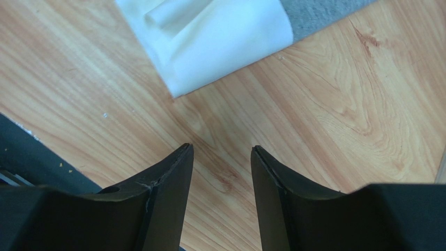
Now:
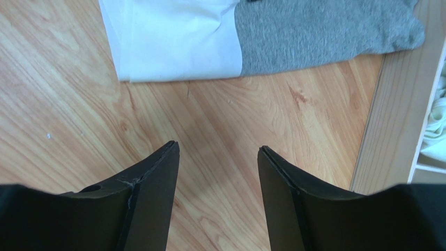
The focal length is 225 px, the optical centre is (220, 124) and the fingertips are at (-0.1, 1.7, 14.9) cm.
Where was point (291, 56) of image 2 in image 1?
out of view
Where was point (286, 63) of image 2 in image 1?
[349, 5]
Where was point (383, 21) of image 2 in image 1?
out of view
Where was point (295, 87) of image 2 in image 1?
[364, 28]
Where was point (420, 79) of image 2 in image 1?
out of view
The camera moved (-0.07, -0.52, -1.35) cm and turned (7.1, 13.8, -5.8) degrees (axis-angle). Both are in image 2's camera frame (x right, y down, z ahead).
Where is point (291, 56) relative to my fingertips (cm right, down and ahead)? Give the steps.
In image 1: out of view, so can't triangulate
Estimated depth ≈ 17.3 cm
Right of the camera = (x - centre x) · depth / focal length = (291 - 220) · 17.3 / 225 = 5.5 cm
Down from the camera = (y - centre y) · depth / focal length = (56 - 124) · 17.3 / 225 = -5.2 cm
From the fingertips = (right, down, depth) - fingertips = (5.5, -5.2, 17.3) - (-0.1, 1.7, 14.9) = (5.6, -6.9, 2.4) cm
Is that point where the fingertips would close? no
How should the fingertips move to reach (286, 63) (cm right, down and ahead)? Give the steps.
In image 1: (349, 5)
Lens distortion: small
Without the rotation = (349, 5) rotated by (-7.1, -13.8, 5.8) degrees = (288, 57)
Disparity in y = 57 - 63 = -6 px, too small to triangulate
Estimated depth ≈ 17.3 cm
Right of the camera = (x - centre x) · depth / focal length = (286 - 220) · 17.3 / 225 = 5.1 cm
Down from the camera = (y - centre y) · depth / focal length = (63 - 124) · 17.3 / 225 = -4.7 cm
From the fingertips = (right, down, depth) - fingertips = (5.1, -4.7, 17.3) - (-0.1, 1.7, 14.9) = (5.2, -6.4, 2.4) cm
Is that point where the fingertips would close? no
